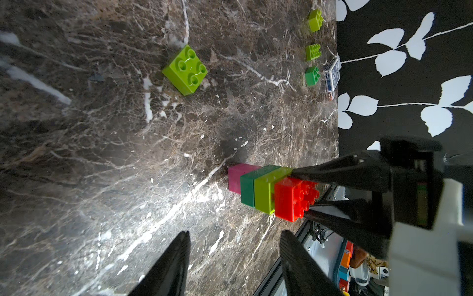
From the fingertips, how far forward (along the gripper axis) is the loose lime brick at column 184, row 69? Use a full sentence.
Only counting the approach direction, the loose lime brick at column 184, row 69 is forward of the fingertip plane by 4.2 in.
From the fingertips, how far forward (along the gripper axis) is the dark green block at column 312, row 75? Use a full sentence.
Only counting the approach direction, the dark green block at column 312, row 75 is forward of the fingertip plane by 14.2 in.
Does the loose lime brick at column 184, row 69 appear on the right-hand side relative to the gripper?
no
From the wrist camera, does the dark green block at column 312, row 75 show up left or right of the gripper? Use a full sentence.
For alignment with the dark green block at column 312, row 75, the direction of travel is right.
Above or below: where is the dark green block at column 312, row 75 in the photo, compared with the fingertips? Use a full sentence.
In the photo, the dark green block at column 312, row 75 is above the fingertips.
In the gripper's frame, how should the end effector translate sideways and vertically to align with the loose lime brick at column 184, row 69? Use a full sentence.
It's 1.8 in to the left and 3.0 in up in the gripper's frame.
